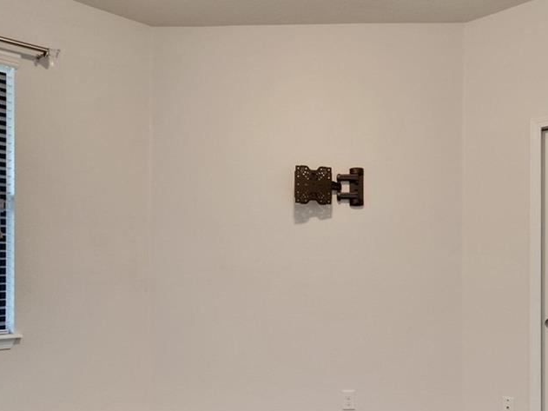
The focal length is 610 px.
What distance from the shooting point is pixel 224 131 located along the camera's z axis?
3.82 metres

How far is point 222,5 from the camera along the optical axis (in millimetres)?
3563

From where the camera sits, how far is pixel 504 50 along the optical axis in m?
3.65

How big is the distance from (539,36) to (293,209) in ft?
5.46

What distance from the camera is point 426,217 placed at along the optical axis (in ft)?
12.2

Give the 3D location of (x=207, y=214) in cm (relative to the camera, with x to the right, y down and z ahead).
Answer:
(-42, 7, 378)

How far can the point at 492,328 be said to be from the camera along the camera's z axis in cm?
353

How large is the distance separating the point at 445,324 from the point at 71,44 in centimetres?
272

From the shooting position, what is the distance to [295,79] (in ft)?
12.6

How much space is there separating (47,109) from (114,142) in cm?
45

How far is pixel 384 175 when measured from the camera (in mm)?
3765

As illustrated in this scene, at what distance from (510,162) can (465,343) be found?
3.60 feet

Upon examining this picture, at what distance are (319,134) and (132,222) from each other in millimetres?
1267

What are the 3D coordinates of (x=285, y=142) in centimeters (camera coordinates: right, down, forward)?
(6, -38, 380)

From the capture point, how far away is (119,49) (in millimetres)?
3712

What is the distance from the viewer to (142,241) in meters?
3.74

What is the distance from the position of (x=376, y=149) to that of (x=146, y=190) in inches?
56.9

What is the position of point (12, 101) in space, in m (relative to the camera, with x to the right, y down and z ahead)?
(-1.36, -0.53, 3.18)
